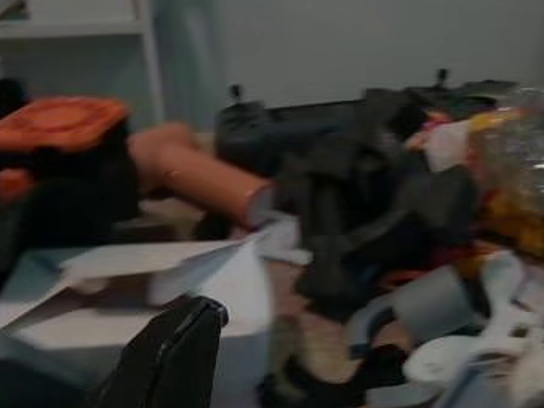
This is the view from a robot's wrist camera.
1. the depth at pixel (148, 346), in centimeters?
8.8 cm
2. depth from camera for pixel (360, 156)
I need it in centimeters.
31.4 cm
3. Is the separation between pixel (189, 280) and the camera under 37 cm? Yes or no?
yes
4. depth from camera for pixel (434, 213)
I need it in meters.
0.281 m
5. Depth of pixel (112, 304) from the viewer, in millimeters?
264 mm
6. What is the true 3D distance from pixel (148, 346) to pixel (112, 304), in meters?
0.183 m
